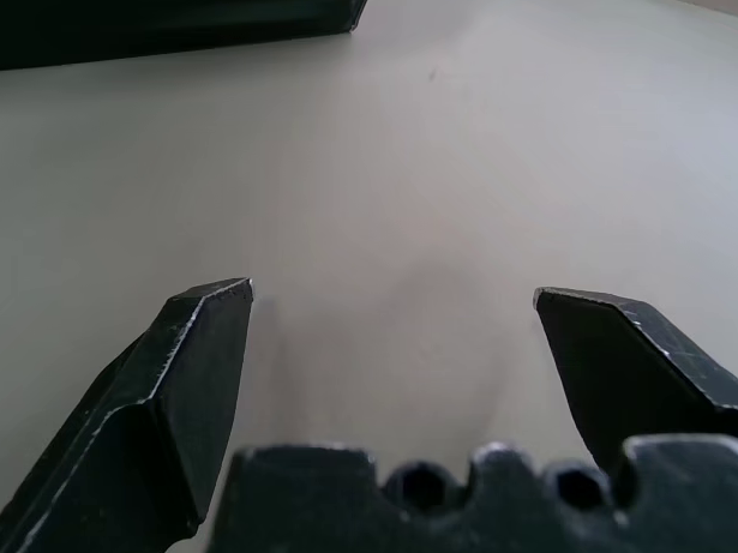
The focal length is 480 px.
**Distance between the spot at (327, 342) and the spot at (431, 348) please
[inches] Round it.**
1 inch

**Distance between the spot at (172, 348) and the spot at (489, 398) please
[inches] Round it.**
3 inches

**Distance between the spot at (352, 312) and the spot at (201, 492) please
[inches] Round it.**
2 inches

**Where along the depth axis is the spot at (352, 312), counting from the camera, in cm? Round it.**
11 centimeters

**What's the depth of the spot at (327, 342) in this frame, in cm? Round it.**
11 centimeters

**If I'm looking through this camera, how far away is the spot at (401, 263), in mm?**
125 millimeters

